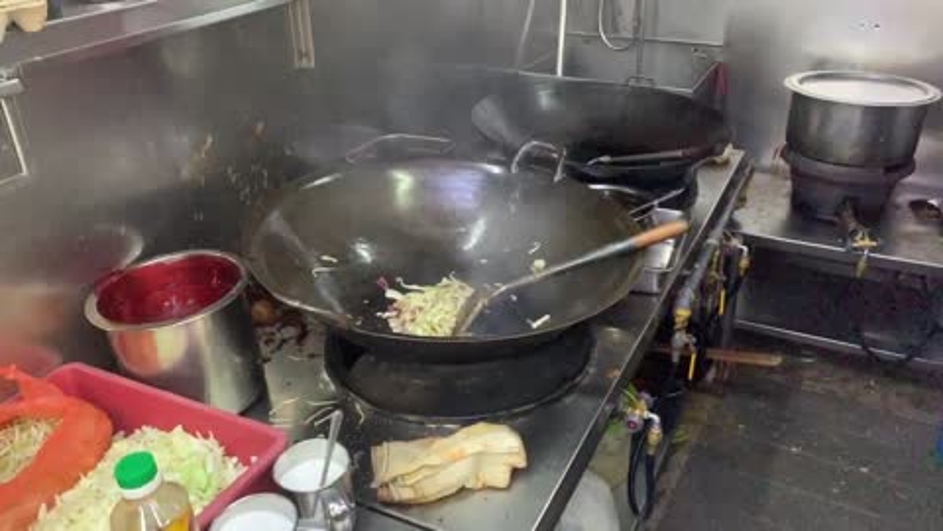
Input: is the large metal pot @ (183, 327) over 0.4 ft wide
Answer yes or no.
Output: Yes.
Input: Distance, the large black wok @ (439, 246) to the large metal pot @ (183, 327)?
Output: Around 1.8 ft.
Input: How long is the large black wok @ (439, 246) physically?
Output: Around 2.3 ft.
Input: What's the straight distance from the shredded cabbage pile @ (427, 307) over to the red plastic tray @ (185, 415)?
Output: Around 1.4 ft.
